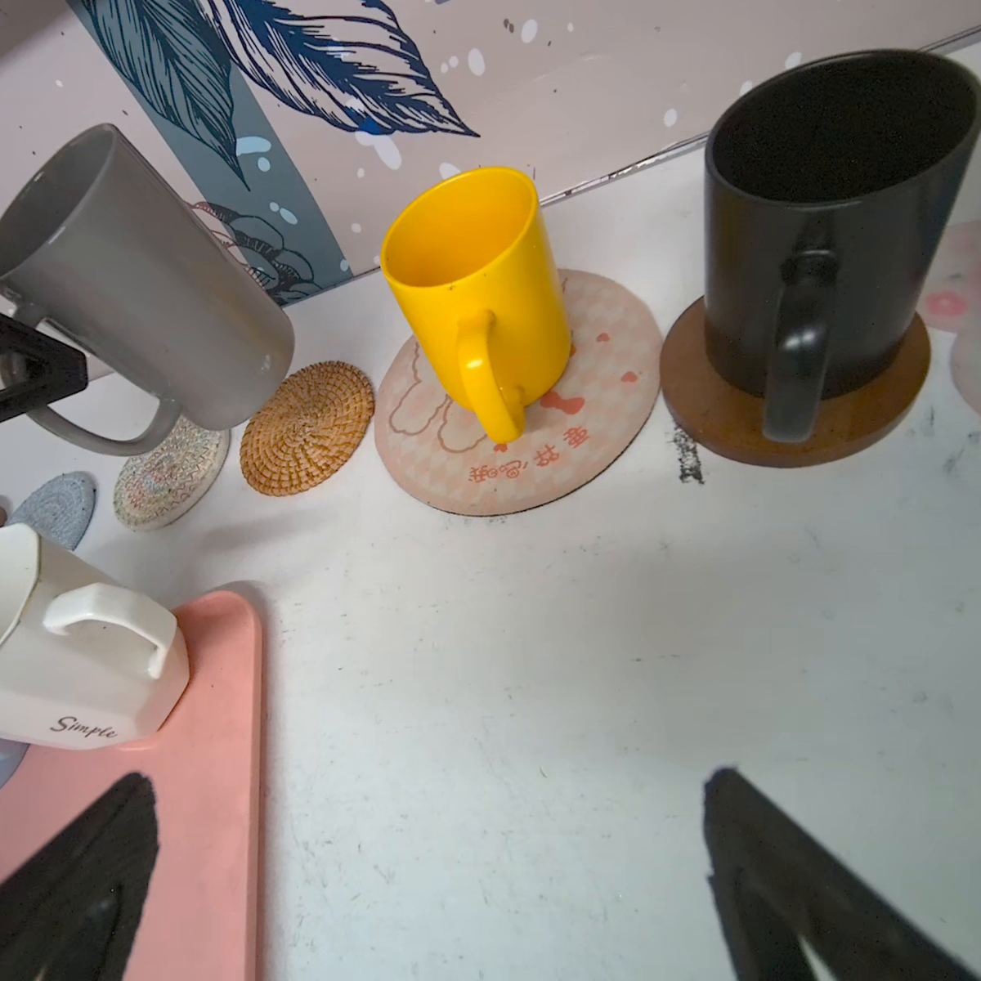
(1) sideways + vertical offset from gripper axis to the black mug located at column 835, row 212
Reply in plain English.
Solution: Aligning the claw with the black mug located at column 835, row 212 in the gripper's frame takes 13.2 centimetres to the right and 8.1 centimetres up.
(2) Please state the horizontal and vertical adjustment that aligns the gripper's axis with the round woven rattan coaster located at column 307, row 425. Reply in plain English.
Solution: In the end effector's frame, pointing the fingers straight at the round woven rattan coaster located at column 307, row 425 calls for a shift of 8.1 centimetres to the left and 5.3 centimetres down.
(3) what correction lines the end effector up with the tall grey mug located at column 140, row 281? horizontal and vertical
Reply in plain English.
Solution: Correction is 11.5 centimetres to the left and 5.5 centimetres up.
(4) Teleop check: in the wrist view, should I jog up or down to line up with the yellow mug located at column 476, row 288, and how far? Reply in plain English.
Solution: Approximately 4.9 centimetres up.
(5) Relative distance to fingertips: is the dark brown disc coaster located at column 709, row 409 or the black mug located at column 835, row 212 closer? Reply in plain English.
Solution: The black mug is closer.
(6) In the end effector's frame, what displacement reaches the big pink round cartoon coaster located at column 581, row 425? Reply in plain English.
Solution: In the tool frame, the offset from the fingertips to the big pink round cartoon coaster located at column 581, row 425 is 8.5 centimetres to the right, 2.1 centimetres down and 21.7 centimetres forward.
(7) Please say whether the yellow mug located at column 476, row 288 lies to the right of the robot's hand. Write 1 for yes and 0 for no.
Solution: 1
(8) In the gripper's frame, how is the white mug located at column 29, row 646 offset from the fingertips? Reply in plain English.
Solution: Measured from the fingertips in the gripper's frame, the white mug located at column 29, row 646 lies 16.4 centimetres to the left, 7.2 centimetres down and 11.6 centimetres forward.
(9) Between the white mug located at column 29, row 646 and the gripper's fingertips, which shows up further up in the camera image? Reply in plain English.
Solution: The white mug located at column 29, row 646 is further up in the camera image.
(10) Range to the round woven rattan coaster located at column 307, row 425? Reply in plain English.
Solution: Maybe 38.6 centimetres.
